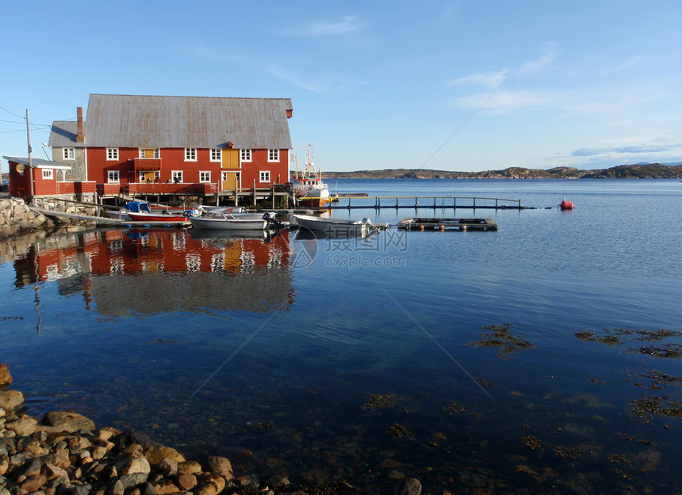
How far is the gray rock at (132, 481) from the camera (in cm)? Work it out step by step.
Edge pixels: (121, 482), (148, 474)
True size ≈ 37.7 cm
Size in pixels = sqrt((148 - 121)^2 + (482 - 474)^2) = 28 px
Focal length ≈ 500 px
Depth = focal length * true size / size in pixels = 500 * 37.7 / 28 = 673.2 cm
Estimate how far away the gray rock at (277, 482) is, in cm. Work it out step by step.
Edge pixels: (267, 482), (289, 481)
True size ≈ 33.3 cm
Size in pixels = sqrt((289 - 267)^2 + (482 - 481)^2) = 22 px
Depth = focal length * true size / size in pixels = 500 * 33.3 / 22 = 756.8 cm
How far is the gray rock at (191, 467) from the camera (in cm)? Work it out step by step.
Edge pixels: (177, 467), (201, 467)
True size ≈ 35.4 cm
Size in pixels = 201 - 177 = 24 px
Depth = focal length * true size / size in pixels = 500 * 35.4 / 24 = 737.5 cm
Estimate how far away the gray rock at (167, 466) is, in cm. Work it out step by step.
Edge pixels: (156, 466), (178, 466)
True size ≈ 30.8 cm
Size in pixels = 178 - 156 = 22 px
Depth = focal length * true size / size in pixels = 500 * 30.8 / 22 = 700.0 cm
